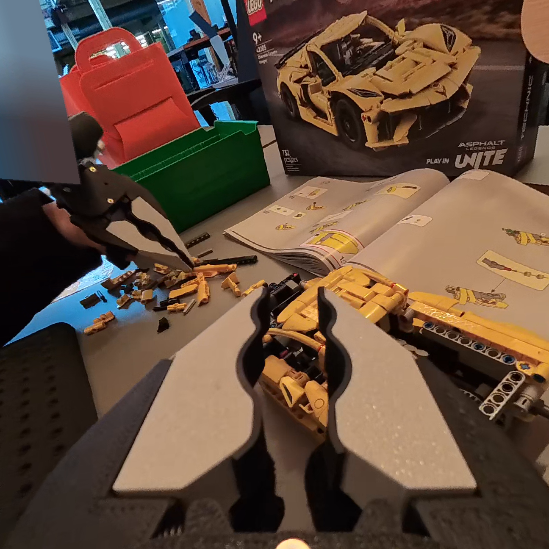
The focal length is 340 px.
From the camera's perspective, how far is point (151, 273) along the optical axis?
523mm

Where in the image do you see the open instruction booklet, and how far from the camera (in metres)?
[464,237], 0.301 metres

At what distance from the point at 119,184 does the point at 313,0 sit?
327 mm

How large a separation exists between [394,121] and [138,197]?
335 mm

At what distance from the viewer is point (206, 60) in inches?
168.15

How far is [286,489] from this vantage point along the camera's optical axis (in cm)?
19.1

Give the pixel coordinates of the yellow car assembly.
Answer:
(354, 287)

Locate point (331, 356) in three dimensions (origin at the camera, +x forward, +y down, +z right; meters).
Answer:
(0.102, 0.026, 0.018)

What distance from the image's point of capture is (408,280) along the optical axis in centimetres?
27.8

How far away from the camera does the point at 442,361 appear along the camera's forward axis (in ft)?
0.67

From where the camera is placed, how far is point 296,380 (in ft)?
0.68

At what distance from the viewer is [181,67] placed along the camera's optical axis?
449.5 cm

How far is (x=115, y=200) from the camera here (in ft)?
1.40

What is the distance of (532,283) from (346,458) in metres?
0.27

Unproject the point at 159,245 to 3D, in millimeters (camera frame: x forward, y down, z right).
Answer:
(427, -28, -134)

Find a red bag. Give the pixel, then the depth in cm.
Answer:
[129,96], 103.1 cm
